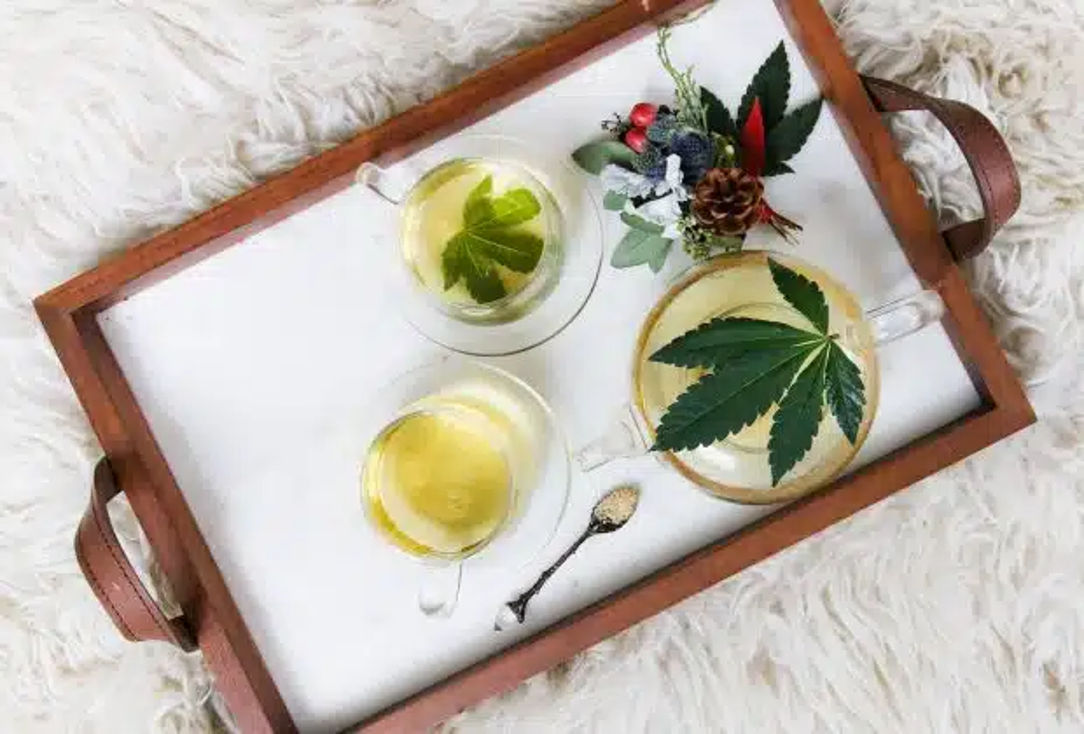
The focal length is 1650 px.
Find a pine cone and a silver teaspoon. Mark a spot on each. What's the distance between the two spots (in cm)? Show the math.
Pine cone: at (728, 201), depth ≈ 84.7 cm
Silver teaspoon: at (598, 525), depth ≈ 88.8 cm
Gap across the image ≈ 18.2 cm
Depth gap = 88.8 - 84.7 = 4.1 cm
Distance = √(gap across the image² + depth gap²) = √(18.2² + 4.1²) = 18.7 cm
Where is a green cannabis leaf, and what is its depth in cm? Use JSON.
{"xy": [764, 378], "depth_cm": 81.4}
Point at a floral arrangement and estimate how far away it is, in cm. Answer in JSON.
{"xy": [698, 165], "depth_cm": 86.1}
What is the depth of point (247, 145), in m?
0.930
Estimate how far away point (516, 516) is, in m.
0.885
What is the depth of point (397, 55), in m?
0.927
